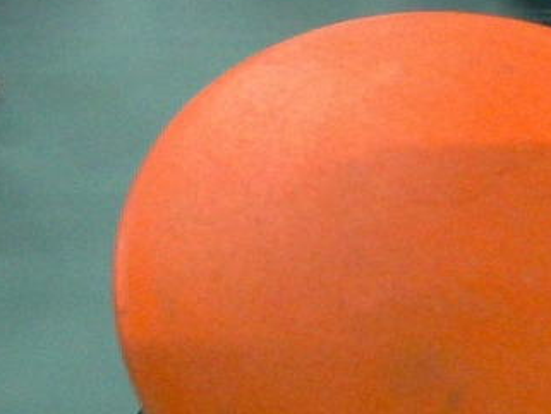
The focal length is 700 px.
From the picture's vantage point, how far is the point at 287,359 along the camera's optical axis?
0.07 m

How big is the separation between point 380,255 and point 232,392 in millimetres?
20

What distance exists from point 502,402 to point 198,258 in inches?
1.33

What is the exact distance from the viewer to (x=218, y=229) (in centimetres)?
7.6

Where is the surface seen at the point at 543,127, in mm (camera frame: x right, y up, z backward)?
(31, 9, -79)

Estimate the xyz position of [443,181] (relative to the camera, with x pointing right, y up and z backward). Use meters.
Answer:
(0.019, 0.003, -0.076)

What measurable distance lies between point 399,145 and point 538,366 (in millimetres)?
29

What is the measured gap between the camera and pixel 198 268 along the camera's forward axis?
0.242ft

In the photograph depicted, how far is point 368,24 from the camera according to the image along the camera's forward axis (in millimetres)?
88

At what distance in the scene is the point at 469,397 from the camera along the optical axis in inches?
2.52

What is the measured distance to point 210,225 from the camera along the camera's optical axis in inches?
3.01

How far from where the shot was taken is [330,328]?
0.07m

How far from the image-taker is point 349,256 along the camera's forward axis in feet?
0.24
